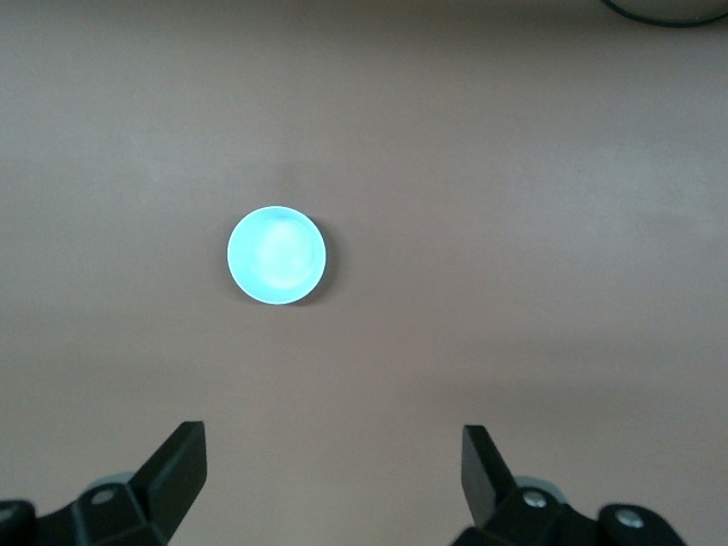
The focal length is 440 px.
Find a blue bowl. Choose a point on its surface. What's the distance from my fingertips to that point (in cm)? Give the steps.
Where the fingertips would meet: at (337, 435), depth ≈ 16.4 cm
Blue bowl: at (276, 249), depth ≈ 57.3 cm
Forward = object depth - fingertip depth = 57.3 - 16.4 = 40.9 cm
Right of the fingertips ≈ -10.6 cm
Down from the fingertips ≈ -9.2 cm
Distance = sqrt(forward^2 + right^2 + down^2) = sqrt(40.9^2 + (-10.6)^2 + (-9.2)^2) = 43.2 cm
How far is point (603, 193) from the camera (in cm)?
57.2
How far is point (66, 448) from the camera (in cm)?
60.4
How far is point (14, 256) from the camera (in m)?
0.579
